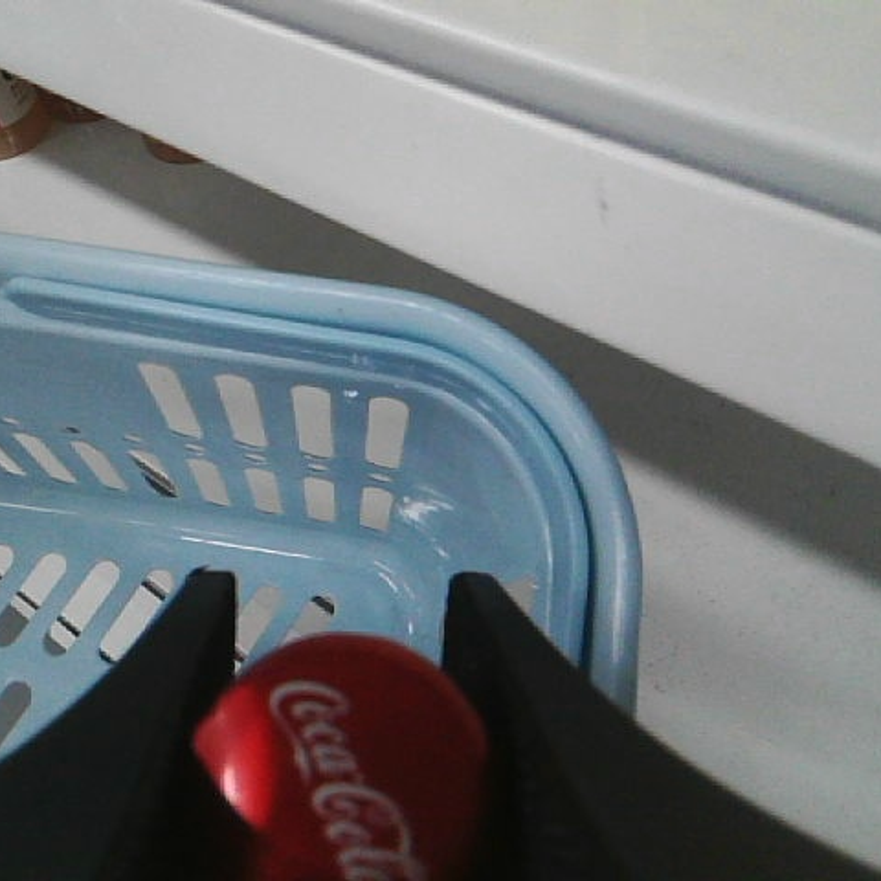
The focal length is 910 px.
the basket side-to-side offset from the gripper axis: Left by 9.9 cm
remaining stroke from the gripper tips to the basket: 16.0 cm
